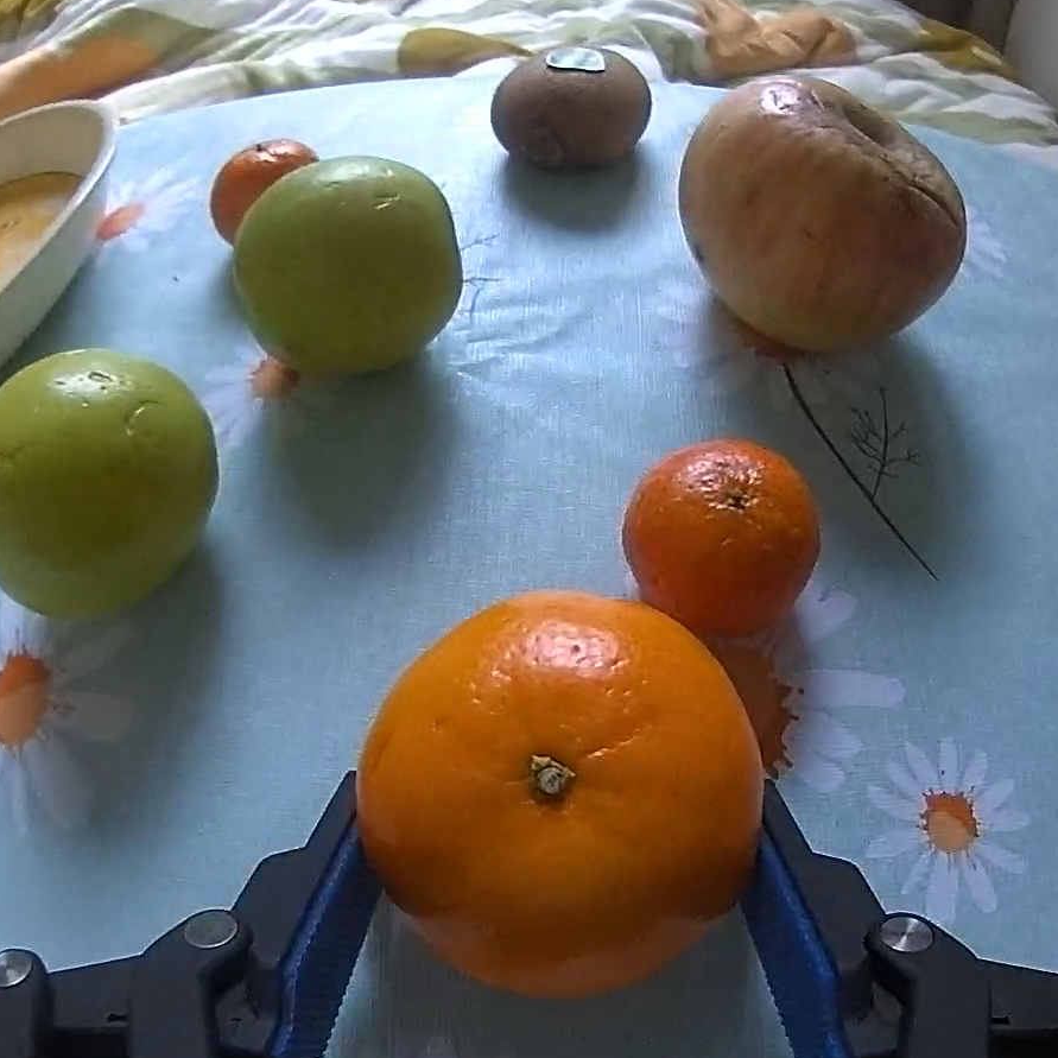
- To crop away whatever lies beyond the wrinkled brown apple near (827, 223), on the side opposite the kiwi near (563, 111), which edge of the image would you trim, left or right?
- right
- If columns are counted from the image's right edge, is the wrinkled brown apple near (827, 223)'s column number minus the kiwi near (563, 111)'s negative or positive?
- negative
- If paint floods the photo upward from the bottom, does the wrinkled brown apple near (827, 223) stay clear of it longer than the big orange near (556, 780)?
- yes
